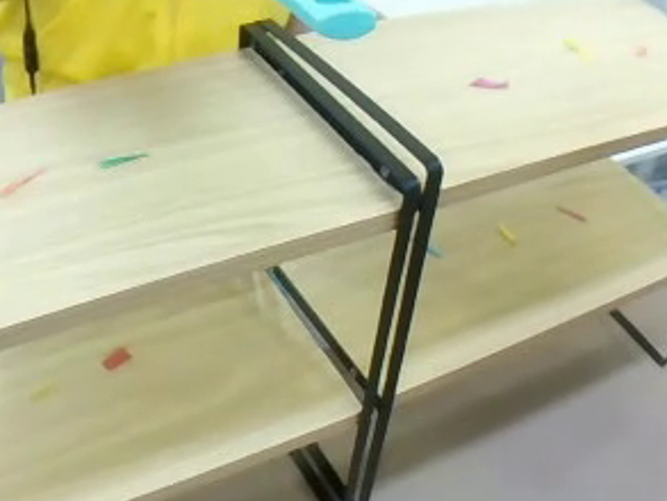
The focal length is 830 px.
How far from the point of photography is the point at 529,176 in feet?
1.636

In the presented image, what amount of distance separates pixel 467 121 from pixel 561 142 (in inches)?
2.39

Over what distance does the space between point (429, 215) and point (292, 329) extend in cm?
19.9

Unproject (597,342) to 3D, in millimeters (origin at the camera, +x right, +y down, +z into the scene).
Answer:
(289, 94, 867)

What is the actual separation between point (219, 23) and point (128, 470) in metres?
0.593

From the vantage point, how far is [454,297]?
2.178 feet

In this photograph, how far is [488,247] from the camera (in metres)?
0.716

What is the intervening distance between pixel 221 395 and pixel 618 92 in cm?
35.9

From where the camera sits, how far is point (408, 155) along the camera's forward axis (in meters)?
0.462

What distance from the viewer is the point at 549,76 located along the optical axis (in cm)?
57.9

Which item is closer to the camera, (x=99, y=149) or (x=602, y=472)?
(x=99, y=149)

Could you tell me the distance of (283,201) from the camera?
17.39 inches

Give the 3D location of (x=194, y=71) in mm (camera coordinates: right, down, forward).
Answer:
(-89, -119, 535)

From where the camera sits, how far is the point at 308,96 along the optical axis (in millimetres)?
506

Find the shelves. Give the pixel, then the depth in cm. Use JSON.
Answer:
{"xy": [51, 203], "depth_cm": 42.5}

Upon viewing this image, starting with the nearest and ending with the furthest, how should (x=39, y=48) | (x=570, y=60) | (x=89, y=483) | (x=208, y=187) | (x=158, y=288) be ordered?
1. (x=158, y=288)
2. (x=208, y=187)
3. (x=89, y=483)
4. (x=570, y=60)
5. (x=39, y=48)

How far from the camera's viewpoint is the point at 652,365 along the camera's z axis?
2.796 feet

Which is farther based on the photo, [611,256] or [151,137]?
[611,256]
